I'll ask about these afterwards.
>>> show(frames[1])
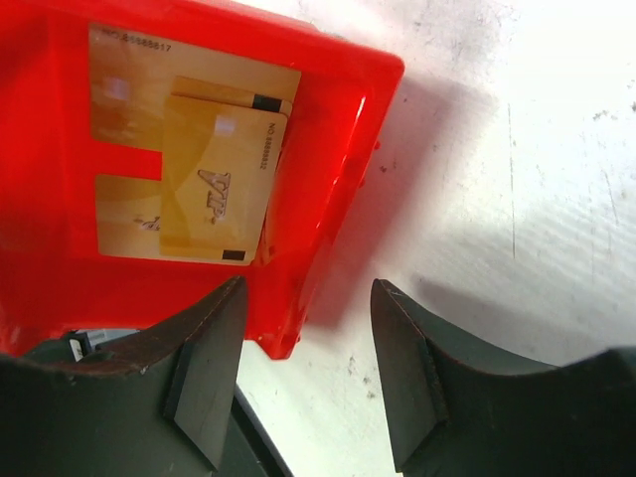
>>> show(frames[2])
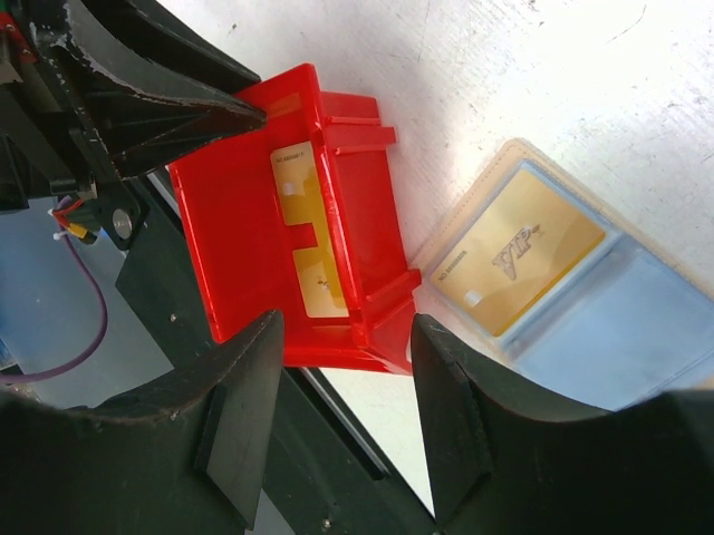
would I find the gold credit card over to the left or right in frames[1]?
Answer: left
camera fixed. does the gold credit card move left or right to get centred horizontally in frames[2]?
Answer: left
